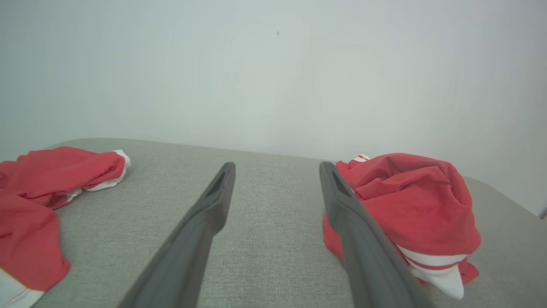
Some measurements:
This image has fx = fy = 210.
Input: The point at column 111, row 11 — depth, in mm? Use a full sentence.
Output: The distance between the camera and the point at column 111, row 11 comes out to 462 mm.
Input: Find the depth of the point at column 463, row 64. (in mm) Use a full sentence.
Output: From the viewpoint of this photo, the point at column 463, row 64 is 592 mm away.
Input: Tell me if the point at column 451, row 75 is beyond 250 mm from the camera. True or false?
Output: True
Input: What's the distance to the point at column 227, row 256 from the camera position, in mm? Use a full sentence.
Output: Along the camera's viewing axis, the point at column 227, row 256 is 214 mm out.
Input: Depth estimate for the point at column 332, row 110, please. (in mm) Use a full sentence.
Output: Seen from the camera, the point at column 332, row 110 lies at a depth of 610 mm.
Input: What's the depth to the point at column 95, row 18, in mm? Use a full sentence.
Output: The distance from the camera to the point at column 95, row 18 is 464 mm.
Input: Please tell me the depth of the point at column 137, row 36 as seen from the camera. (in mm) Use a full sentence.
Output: As far as I can tell, the point at column 137, row 36 is 488 mm from the camera.
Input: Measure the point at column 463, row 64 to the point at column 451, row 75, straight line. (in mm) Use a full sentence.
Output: The Euclidean distance from the point at column 463, row 64 to the point at column 451, row 75 measures 43 mm.
